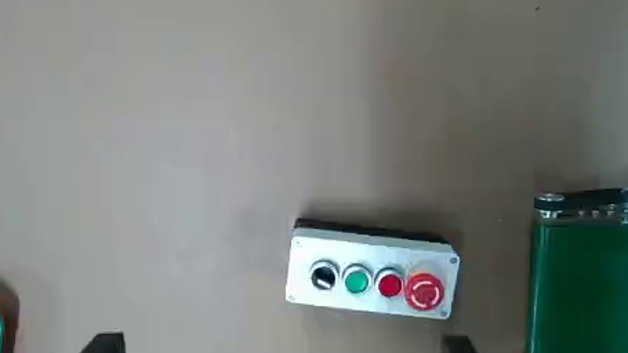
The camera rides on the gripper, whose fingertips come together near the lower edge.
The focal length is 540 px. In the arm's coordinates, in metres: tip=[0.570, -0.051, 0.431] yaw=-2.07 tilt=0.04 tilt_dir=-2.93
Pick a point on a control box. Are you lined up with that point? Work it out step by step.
Control box: pixel (348, 266)
Where the gripper would land: (304, 155)
Offset right in the image: about 0.043 m
Offset up in the image: about -0.104 m
Image right, in the arm's axes = (cos(yaw), sin(yaw)) = (cos(-2.07), sin(-2.07)) = (-0.479, -0.878)
Image up, in the arm's axes = (-sin(yaw), cos(yaw)) = (0.878, -0.479)
Move = offset right * image right + offset up * image up = 0.043 * (-0.479, -0.878) + (-0.104) * (0.878, -0.479) = (-0.112, 0.012) m
Goal = tip + move = (0.570, -0.051) + (-0.112, 0.012) = (0.458, -0.039) m
Length of the move = sqrt((-0.112)^2 + 0.012^2) = 0.113 m
Lined up (within 0.02 m)? 0.113 >= 0.02, so no
